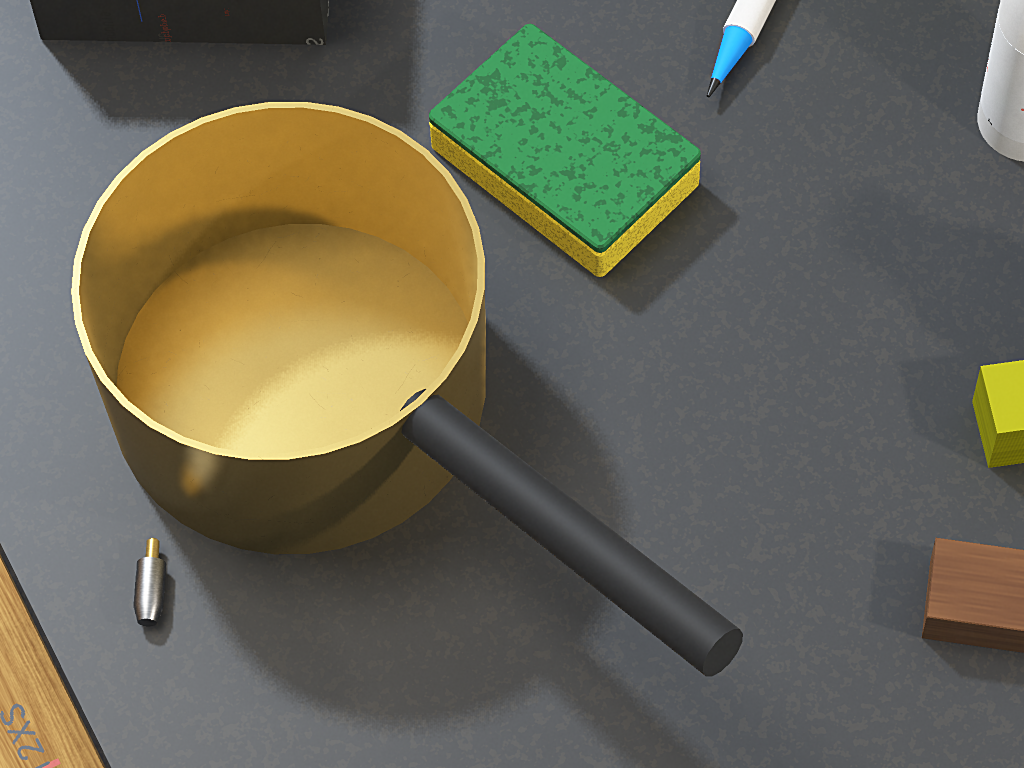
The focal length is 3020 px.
Would the plug at (149,585) be more than 2 meters from the camera in this shot?
a: No b: Yes
a

Can you tell how far the surface at (688,653) is from the camera?
a: 1.13 meters b: 2.29 meters c: 4.61 meters d: 9.30 meters
a

Camera-to-pot at (318,341) range?
a: 6.00 meters b: 12.76 meters c: 2.82 meters d: 1.33 meters
d

Tell me the distance from the camera to the surface at (579,93).
a: 1.36 meters b: 2.35 meters
a

Guess how far the sponge at (565,149) is from the lens.
a: 1.34 meters b: 0.72 meters
a

Give the depth of the surface at (672,125) relative to the camera.
a: 6.07 meters b: 1.38 meters c: 2.90 meters
b

Checking: how far is the surface at (980,341) from my camera right now?
a: 1.33 meters b: 2.80 meters c: 5.90 meters d: 12.46 meters
a

